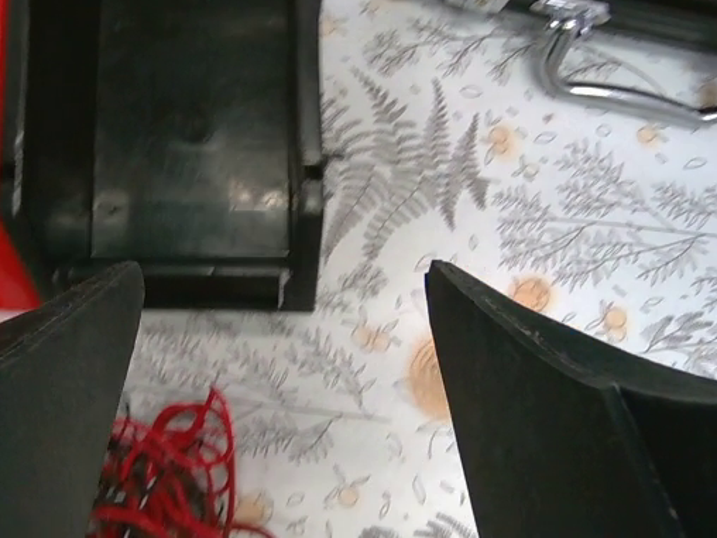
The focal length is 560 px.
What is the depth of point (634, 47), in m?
0.291
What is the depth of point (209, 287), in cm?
24.2
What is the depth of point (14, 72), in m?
0.206
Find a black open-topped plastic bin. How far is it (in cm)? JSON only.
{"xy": [164, 146], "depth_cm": 28.1}
